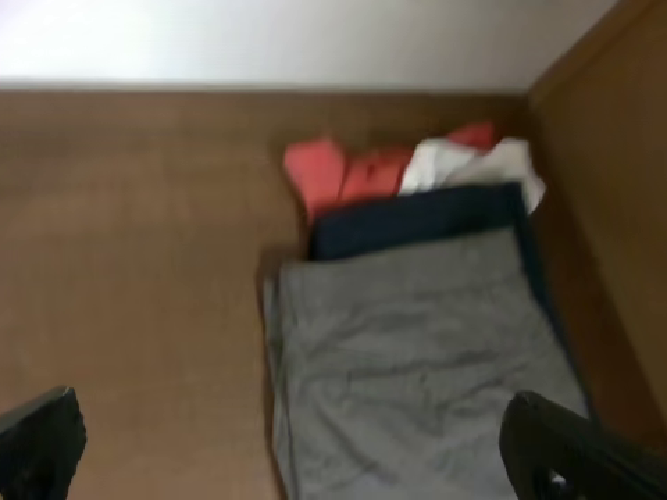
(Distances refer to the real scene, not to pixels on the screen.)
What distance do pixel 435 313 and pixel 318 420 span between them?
0.13 meters

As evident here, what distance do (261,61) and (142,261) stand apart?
0.23m

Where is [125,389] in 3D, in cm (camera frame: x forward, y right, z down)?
(32.5, -15.6, 10.5)

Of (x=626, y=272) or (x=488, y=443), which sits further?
(x=626, y=272)

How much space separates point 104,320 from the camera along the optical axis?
33.8 centimetres

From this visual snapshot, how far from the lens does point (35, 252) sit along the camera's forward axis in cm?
33.9

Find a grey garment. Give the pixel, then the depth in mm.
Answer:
(421,363), 364 mm

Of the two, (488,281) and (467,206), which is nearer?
(488,281)

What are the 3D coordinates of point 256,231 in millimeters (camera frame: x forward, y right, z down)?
(408, -71, -17)

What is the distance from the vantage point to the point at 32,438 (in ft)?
0.24

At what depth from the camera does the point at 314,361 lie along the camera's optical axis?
1.131 feet

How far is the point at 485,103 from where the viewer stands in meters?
0.57

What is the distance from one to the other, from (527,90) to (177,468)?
1.915 feet

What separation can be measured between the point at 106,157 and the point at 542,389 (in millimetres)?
424

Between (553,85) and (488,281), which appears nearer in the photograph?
(488,281)

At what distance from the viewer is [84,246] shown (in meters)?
0.35

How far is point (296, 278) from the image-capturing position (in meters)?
0.36

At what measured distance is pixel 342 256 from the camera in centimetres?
39.1
